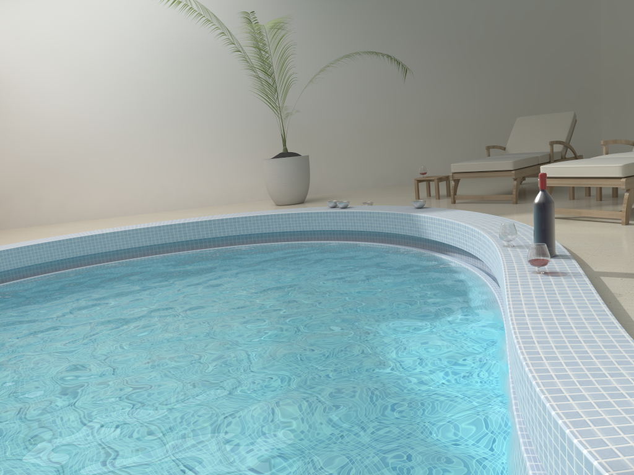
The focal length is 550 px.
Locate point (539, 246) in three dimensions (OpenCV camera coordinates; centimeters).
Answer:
(102, 4, 251)

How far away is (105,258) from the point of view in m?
5.95

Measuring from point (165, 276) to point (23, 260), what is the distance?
1606 millimetres

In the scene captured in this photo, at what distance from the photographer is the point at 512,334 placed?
1870 mm

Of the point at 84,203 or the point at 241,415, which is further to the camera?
the point at 84,203

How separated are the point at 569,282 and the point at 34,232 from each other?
22.4 ft

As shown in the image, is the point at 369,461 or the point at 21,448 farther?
the point at 21,448

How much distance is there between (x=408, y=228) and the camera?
5.02 m

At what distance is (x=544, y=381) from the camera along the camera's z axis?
149 cm

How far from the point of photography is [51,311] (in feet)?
13.5

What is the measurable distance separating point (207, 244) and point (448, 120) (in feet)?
15.1

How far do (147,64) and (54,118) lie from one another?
1540 millimetres

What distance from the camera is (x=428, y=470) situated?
1.71 meters

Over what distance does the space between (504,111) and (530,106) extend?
44 cm

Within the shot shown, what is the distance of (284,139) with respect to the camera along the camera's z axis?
7.48 metres

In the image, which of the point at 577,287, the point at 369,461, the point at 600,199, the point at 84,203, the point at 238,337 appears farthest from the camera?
the point at 84,203

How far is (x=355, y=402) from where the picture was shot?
7.21 ft

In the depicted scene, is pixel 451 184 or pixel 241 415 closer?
pixel 241 415

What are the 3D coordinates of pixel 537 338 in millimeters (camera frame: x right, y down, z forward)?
(720, 329, 1796)

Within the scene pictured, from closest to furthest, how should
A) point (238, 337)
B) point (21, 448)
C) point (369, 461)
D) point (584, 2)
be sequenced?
point (369, 461), point (21, 448), point (238, 337), point (584, 2)

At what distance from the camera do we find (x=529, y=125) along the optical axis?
6732 millimetres

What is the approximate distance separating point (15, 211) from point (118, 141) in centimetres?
182

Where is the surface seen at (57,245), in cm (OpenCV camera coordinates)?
(-266, 9, 561)
